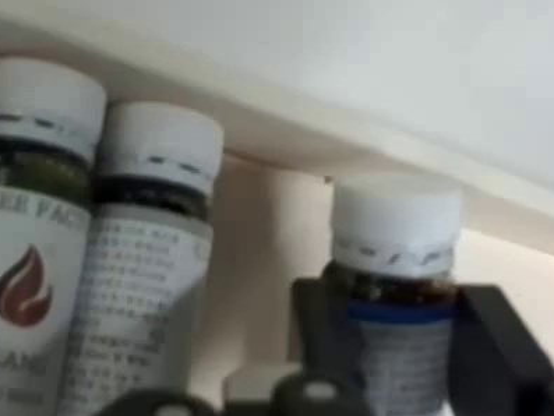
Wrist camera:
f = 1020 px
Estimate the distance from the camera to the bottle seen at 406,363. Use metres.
Looks like 0.168 meters.
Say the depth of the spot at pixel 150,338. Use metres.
It's 0.169 meters away.
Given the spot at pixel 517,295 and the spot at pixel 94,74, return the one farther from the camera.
The spot at pixel 517,295 is farther.
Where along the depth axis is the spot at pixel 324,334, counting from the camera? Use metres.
Close to 0.147 meters.
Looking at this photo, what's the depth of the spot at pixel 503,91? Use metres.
It's 0.261 meters away.
